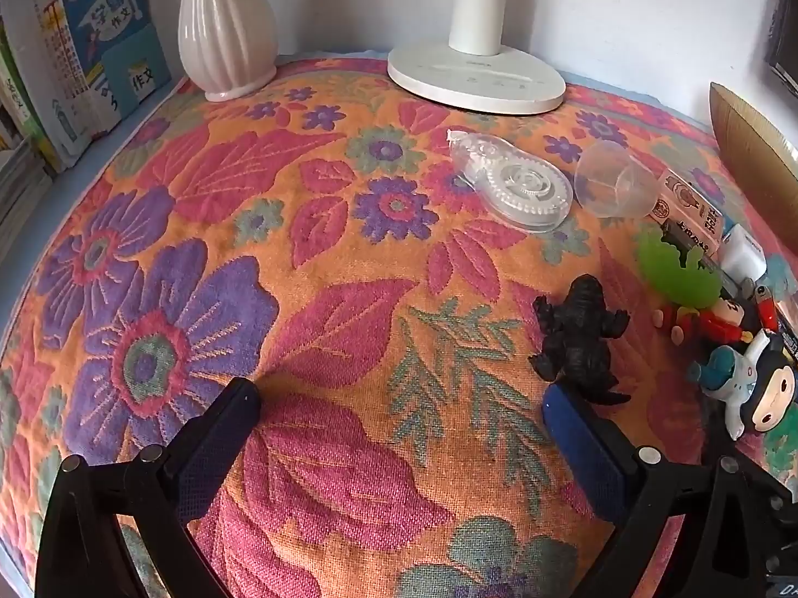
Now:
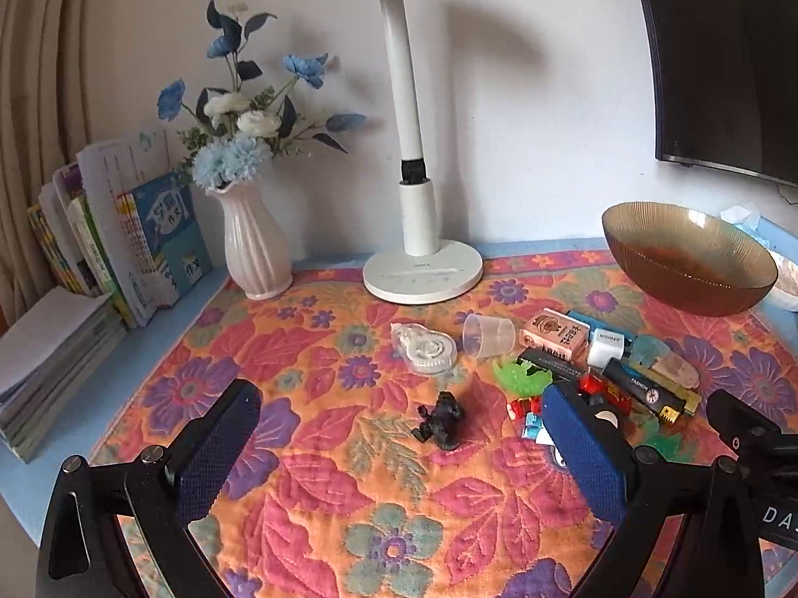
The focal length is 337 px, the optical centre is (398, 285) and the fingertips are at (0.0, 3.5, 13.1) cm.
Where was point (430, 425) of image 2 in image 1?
[567, 346]
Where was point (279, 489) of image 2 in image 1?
[245, 482]
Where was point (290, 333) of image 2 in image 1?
[264, 138]
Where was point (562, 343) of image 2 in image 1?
[707, 229]
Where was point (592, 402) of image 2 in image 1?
[772, 346]
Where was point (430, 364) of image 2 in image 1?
[530, 210]
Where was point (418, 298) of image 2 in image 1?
[480, 103]
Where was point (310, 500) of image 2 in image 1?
[314, 513]
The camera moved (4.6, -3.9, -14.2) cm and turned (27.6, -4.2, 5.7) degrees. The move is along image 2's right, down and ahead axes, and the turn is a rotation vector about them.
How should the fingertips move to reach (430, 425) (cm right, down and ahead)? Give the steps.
Same point in image 1: (567, 346)
Lens distortion: large, but it mostly cancels out here
With the camera's turn undone = (567, 346) rotated by (-27.6, 4.2, -5.7) degrees = (661, 529)
Parallax in x = 661 - 430 = 231 px
Pixels from centre = 661 - 398 = 263 px
Depth = (focal length · move right - pixels from centre · move ahead) / parallax = (337 · 4.6 - 263 · (-14.2)) / 231 = (1550.2 - (-3734.6)) / 231 = 5284.8 / 231 = 22.9 cm
Right of the camera ≈ 2.3 cm
Down from the camera ≈ 10.2 cm
Offset = (right, down, depth) - fingertips = (2.3, 10.2, 22.9) - (0.0, 3.5, 13.1) = (2.3, 6.7, 9.8) cm
Between the fingers? no
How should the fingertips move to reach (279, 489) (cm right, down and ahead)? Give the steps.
Same point in image 1: (245, 482)
Lens distortion: large, but it mostly cancels out here
With the camera's turn undone = (245, 482) rotated by (-27.6, 4.2, -5.7) degrees = (232, 831)
Parallax in y = 831 - 489 = 342 px
Pixels from centre = 831 - 285 = 546 px
Depth = (focal length · move down - pixels from centre · move ahead) / parallax = (337 · (-3.9) - 546 · (-14.2)) / 342 = (-1314.3 - (-7753.2)) / 342 = 6438.9 / 342 = 18.8 cm
Right of the camera ≈ -8.1 cm
Down from the camera ≈ 13.8 cm
Offset = (right, down, depth) - fingertips = (-8.1, 13.8, 18.8) - (0.0, 3.5, 13.1) = (-8.1, 10.3, 5.7) cm
Between the fingers? no
